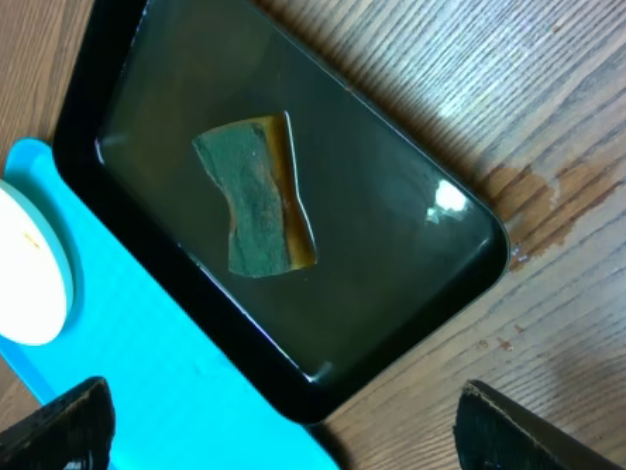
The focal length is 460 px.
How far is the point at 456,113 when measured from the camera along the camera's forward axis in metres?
0.234

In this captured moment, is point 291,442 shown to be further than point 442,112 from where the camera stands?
Yes

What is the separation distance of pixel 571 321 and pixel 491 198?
0.074 m

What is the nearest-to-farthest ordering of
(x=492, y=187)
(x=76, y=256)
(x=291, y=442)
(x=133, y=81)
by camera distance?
(x=492, y=187) → (x=133, y=81) → (x=291, y=442) → (x=76, y=256)

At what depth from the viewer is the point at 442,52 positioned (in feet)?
0.750

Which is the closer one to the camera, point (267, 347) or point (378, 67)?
point (378, 67)

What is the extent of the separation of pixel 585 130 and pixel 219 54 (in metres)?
0.202

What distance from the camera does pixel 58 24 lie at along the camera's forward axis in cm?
33.8

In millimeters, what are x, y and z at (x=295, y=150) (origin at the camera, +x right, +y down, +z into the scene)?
(-11, -51, 275)

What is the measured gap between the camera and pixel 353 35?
9.65 inches

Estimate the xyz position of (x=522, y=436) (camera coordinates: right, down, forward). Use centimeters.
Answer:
(3.2, 3.1, 7.2)

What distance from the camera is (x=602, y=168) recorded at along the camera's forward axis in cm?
21.4

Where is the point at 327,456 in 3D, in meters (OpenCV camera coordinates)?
(0.010, 0.156, 0.320)

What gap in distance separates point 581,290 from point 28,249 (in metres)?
0.455

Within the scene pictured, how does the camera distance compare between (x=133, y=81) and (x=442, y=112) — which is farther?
(x=133, y=81)

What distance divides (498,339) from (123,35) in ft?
0.976

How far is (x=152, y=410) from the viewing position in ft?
1.391

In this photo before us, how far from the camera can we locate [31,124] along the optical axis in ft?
1.268

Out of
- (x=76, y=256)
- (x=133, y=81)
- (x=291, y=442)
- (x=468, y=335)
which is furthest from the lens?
(x=76, y=256)

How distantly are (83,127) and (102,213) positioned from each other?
0.215ft

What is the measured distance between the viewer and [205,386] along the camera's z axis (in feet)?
1.242

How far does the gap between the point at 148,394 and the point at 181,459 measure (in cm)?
7.1

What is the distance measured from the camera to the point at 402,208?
10.12 inches
